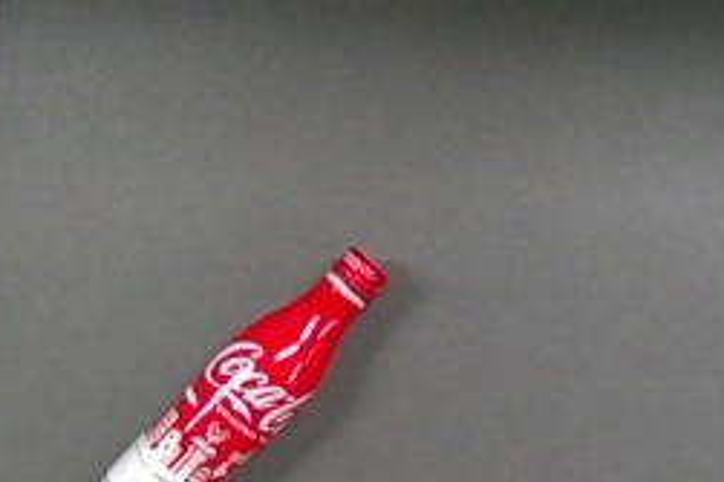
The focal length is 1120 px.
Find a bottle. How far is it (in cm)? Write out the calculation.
Location: (266, 373)
Edge pixels: (213, 358), (284, 425)
Apparent size = √((284 − 213)² + (425 − 358)²) = 98 px
True size ≈ 5.3 cm
Distance = focal length × true size ÷ apparent size = 1120 × 5.3 ÷ 98 = 60.6 cm
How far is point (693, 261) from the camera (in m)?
0.630
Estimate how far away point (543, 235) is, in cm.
63.1
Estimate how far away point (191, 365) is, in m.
0.636
